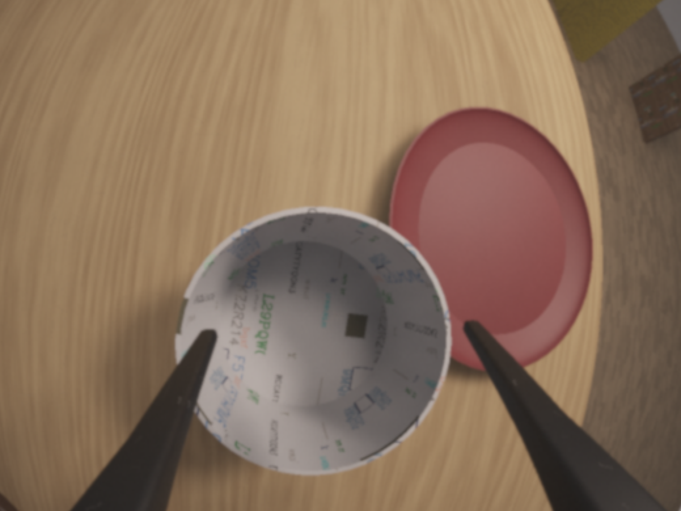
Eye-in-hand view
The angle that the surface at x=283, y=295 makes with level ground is 0 deg.
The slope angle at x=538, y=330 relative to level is 23 deg.
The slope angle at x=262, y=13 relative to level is 0 deg.
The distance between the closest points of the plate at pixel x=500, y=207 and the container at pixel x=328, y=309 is 0.7 centimetres.
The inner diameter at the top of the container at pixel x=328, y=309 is 12.6 centimetres.
